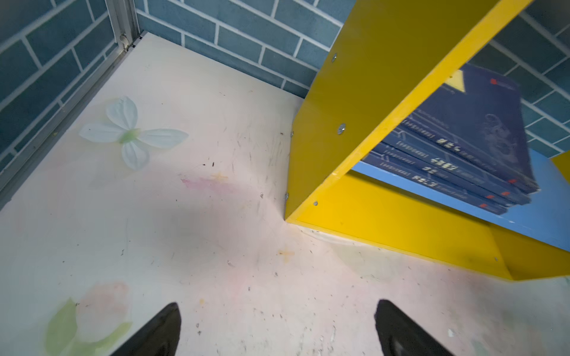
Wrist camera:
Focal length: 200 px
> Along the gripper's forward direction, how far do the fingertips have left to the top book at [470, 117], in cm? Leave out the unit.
14.0
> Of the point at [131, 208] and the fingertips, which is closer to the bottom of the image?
the fingertips
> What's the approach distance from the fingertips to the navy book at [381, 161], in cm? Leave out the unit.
10.1
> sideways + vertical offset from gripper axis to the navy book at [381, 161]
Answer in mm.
right by 88; up by 32
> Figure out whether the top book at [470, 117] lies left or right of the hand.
right
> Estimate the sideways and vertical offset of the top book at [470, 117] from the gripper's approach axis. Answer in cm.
right by 18.5; up by 6.0
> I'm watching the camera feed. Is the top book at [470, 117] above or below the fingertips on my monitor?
above
